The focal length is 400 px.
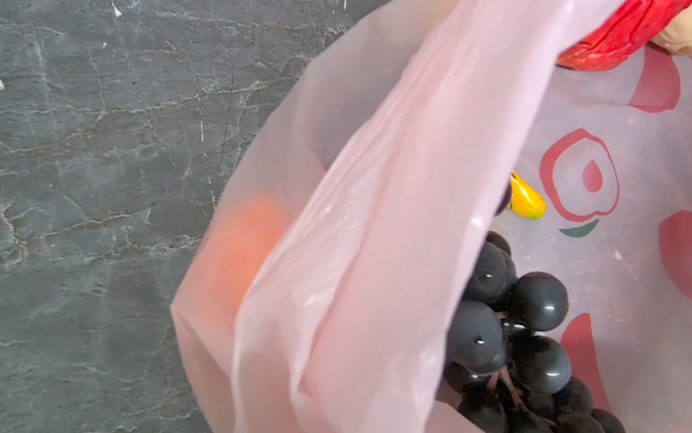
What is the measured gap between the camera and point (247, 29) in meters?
0.197

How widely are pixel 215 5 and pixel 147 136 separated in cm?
7.0

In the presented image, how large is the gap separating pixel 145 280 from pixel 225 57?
0.099 meters

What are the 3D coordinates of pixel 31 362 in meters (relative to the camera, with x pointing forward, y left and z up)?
(0.143, 0.109, -0.048)

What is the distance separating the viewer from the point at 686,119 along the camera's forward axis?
0.728ft

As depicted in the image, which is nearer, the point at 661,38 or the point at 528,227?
the point at 528,227

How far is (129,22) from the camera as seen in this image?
0.188 m

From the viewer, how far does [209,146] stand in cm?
17.7

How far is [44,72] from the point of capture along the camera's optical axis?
0.175 metres

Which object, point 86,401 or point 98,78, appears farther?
point 98,78

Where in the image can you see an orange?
(243, 253)

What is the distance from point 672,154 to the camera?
218 millimetres

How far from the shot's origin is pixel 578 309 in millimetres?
190

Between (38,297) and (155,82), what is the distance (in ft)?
0.301

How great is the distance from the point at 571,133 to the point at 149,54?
0.692ft

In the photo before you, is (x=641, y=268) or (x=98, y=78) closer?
(x=98, y=78)

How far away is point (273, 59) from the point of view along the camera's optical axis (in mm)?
194

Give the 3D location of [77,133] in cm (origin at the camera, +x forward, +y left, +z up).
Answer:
(17.0, 10.8, 3.1)
